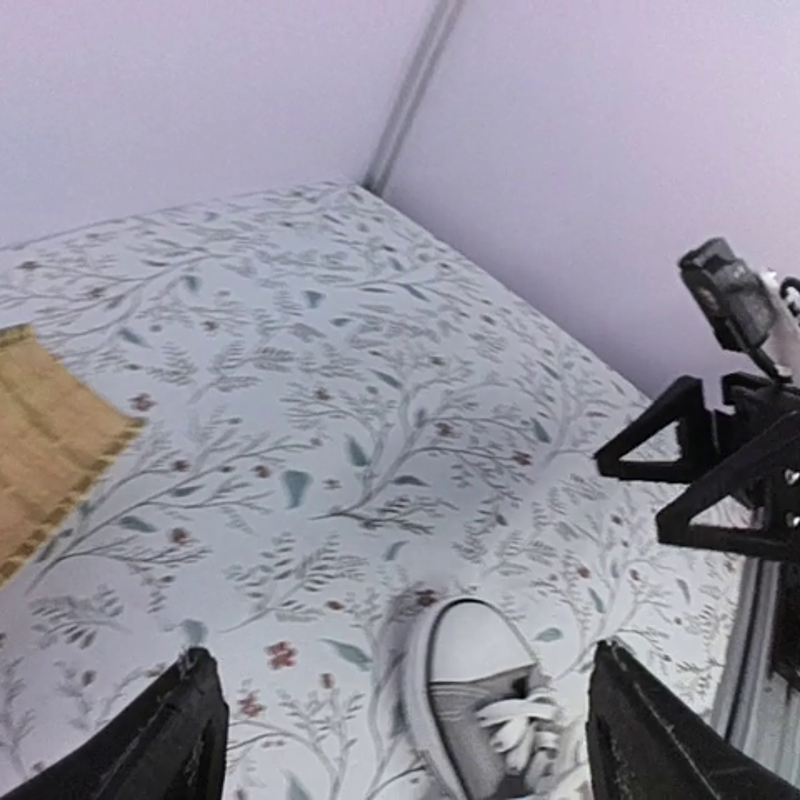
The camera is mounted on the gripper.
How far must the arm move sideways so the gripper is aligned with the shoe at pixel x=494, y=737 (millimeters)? Right 44mm.
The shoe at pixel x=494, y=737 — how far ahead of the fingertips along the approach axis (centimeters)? About 8.7cm.
